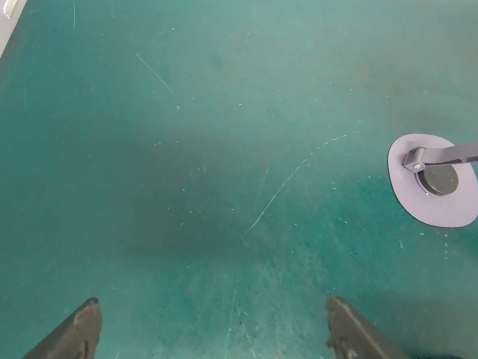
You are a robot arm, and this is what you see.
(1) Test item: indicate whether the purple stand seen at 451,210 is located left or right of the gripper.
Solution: right
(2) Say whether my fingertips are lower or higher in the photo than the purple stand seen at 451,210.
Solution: lower
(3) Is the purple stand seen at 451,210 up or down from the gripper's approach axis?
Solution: down
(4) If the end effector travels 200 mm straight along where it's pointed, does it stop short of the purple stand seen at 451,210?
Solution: nope
